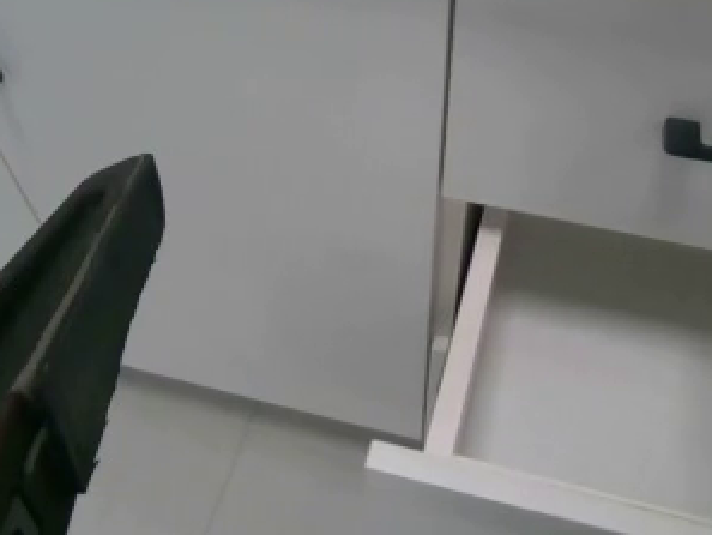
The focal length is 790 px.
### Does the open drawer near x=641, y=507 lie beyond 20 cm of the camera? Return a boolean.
True

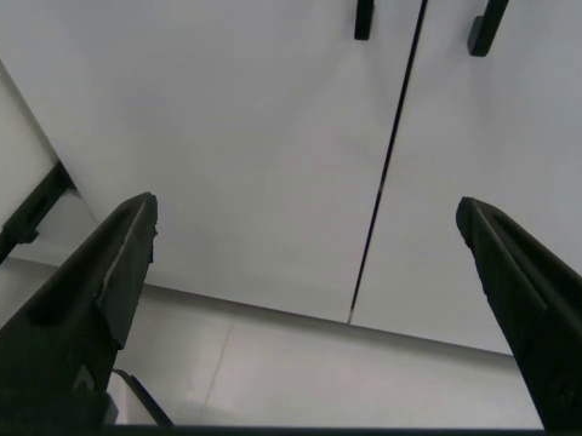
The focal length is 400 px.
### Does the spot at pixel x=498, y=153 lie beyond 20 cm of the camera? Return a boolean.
True

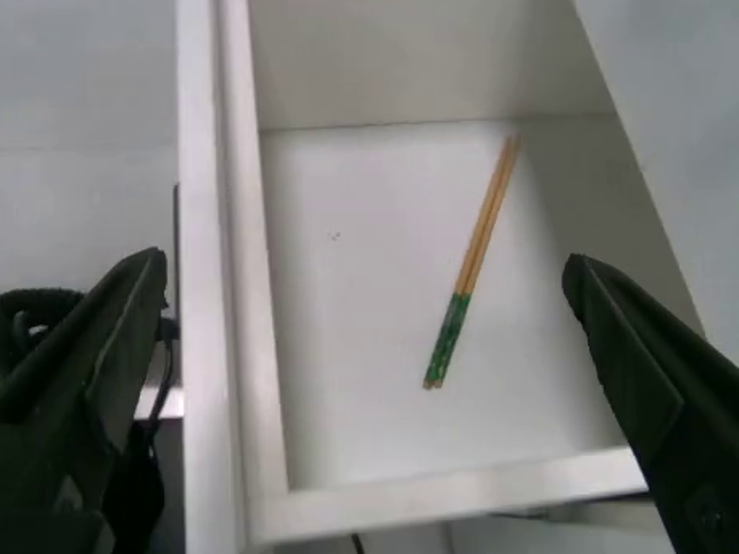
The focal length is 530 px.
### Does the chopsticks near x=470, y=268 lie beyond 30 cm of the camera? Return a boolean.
True

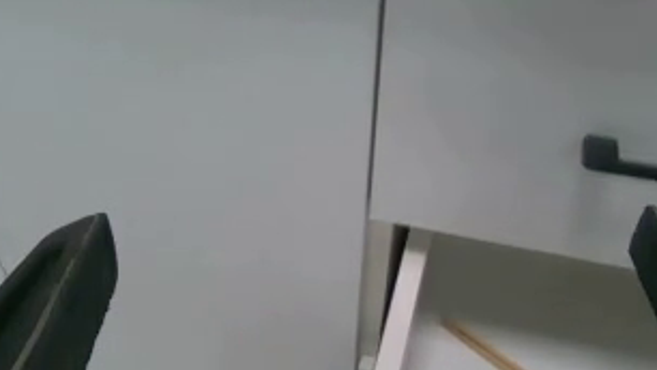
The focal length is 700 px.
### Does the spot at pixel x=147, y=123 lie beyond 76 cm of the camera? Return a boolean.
False

